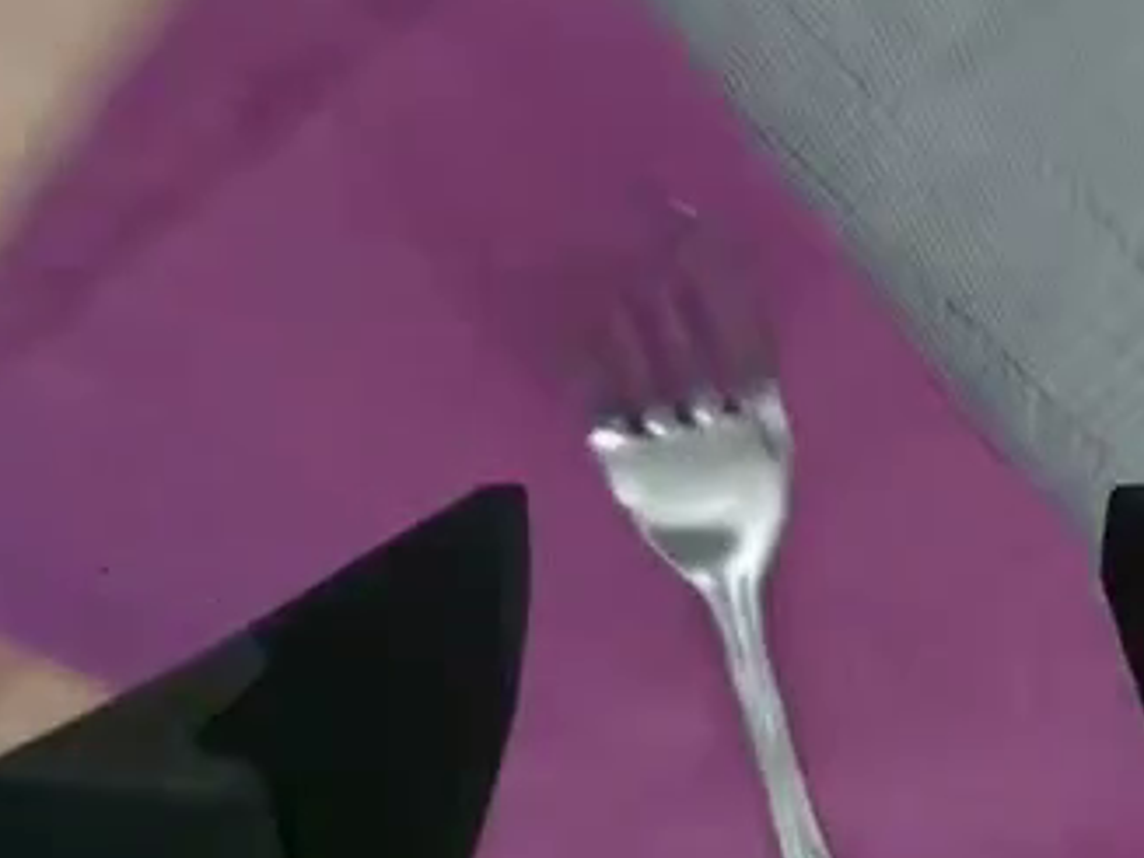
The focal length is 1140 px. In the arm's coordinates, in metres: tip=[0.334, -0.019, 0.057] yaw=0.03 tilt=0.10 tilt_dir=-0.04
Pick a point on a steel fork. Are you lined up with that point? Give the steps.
Steel fork: at (725, 597)
Where the gripper would land: (761, 331)
Error right in the image: about -0.006 m
Error up in the image: about -0.044 m
Image right, in the arm's axes = (cos(yaw), sin(yaw)) = (cos(0.03), sin(0.03)) = (1.000, 0.030)
Image up, in the arm's axes = (-sin(yaw), cos(yaw)) = (-0.030, 1.000)
Move = error right * image right + error up * image up = -0.006 * (1.000, 0.030) + (-0.044) * (-0.030, 1.000) = (-0.005, -0.044) m
Target = tip + move = (0.334, -0.019) + (-0.005, -0.044) = (0.329, -0.063) m
Distance to move = sqrt((-0.005)^2 + (-0.044)^2) = 0.044 m
Lined up (within 0.02 m)? 0.044 >= 0.02, so no
